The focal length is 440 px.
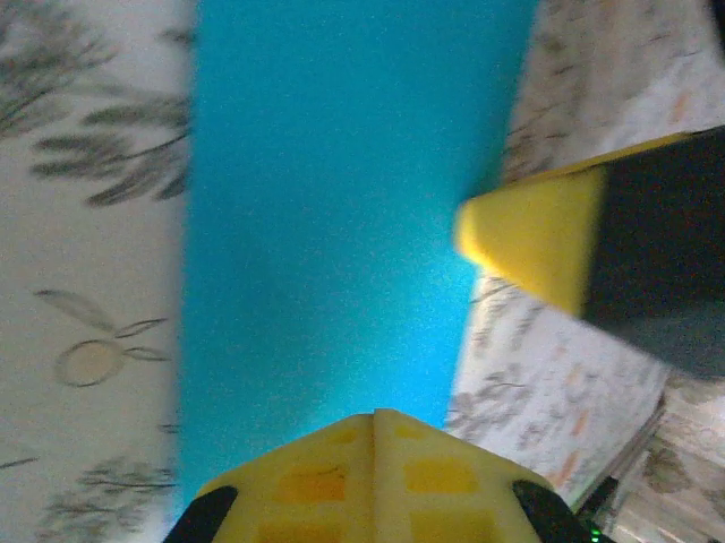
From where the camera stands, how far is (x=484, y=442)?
18.8 cm

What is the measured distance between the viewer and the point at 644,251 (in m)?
0.094

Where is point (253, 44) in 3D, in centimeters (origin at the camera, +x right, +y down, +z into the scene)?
(-1.9, -3.7, 7.2)

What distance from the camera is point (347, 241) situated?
9.9cm

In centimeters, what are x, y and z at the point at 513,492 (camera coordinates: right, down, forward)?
(2.0, 3.0, 6.0)

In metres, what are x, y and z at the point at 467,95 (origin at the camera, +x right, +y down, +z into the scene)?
(0.026, -0.046, 0.113)

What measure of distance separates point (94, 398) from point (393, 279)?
69mm

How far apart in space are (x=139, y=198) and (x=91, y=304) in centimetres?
1.8

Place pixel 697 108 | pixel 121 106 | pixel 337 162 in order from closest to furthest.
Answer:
pixel 121 106 < pixel 337 162 < pixel 697 108

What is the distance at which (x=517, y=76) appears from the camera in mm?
126

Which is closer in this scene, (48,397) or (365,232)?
(48,397)

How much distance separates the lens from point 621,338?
101 millimetres

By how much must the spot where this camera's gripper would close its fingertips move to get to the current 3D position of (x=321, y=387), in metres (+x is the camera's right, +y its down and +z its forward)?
(-0.013, -0.006, 0.013)

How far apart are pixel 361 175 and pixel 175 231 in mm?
42

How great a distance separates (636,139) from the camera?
213mm

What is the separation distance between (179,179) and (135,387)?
3.6 centimetres

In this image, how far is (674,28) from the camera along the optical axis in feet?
0.674

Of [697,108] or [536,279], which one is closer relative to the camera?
[536,279]

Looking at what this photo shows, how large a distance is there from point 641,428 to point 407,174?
0.546m

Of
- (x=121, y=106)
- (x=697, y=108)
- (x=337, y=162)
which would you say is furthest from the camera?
(x=697, y=108)

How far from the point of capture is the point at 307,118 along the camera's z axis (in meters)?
0.083

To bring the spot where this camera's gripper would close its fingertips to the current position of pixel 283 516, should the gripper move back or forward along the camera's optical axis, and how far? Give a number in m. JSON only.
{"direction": "back", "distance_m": 0.035}

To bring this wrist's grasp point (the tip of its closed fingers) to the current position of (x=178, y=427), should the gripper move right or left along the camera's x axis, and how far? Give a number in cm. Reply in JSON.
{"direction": "left", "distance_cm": 3.7}

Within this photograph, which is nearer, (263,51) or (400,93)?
(263,51)

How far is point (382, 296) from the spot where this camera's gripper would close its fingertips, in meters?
0.034

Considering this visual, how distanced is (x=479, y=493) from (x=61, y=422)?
0.209ft

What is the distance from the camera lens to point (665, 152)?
0.090 meters
